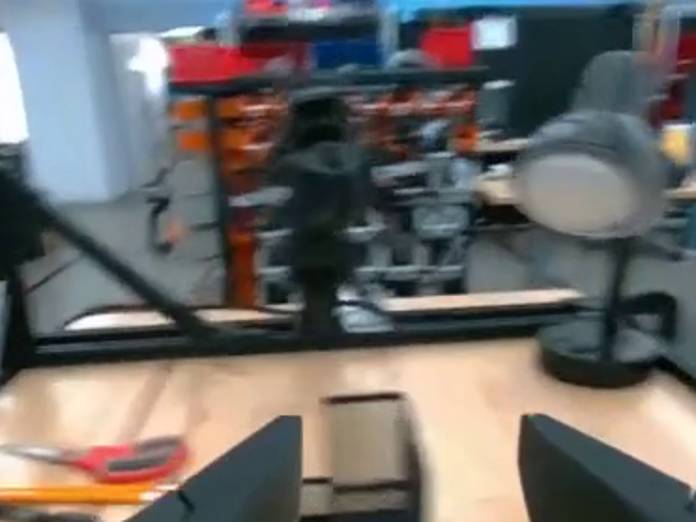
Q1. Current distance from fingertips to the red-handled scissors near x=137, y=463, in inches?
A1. The distance from the fingertips to the red-handled scissors near x=137, y=463 is 16.9 in.

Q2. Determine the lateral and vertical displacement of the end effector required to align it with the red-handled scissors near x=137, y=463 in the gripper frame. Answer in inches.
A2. The in-plane displacement from the gripper axis to the red-handled scissors near x=137, y=463 amounts to 7.3 in to the left and 8.3 in down.

